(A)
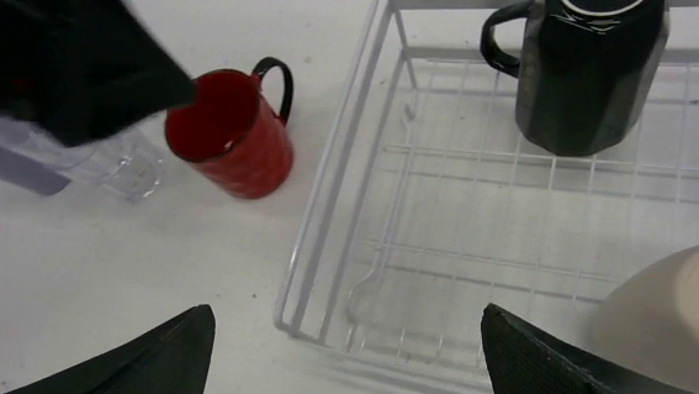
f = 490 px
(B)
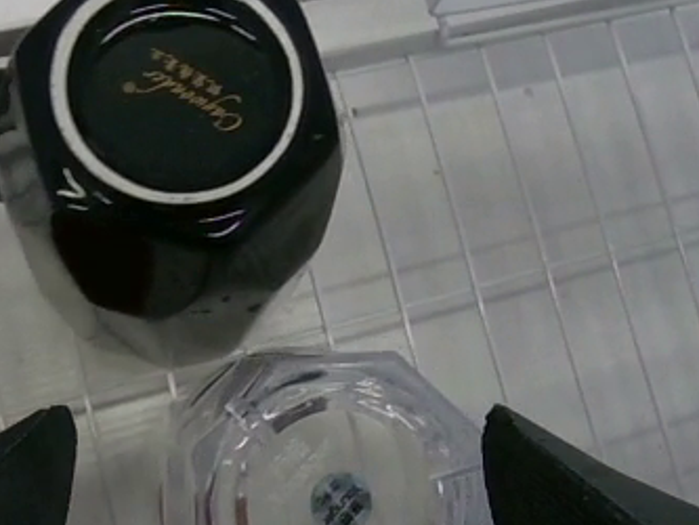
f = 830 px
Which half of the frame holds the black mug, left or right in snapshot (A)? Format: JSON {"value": "right"}
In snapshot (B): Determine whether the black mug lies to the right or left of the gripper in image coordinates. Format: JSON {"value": "left"}
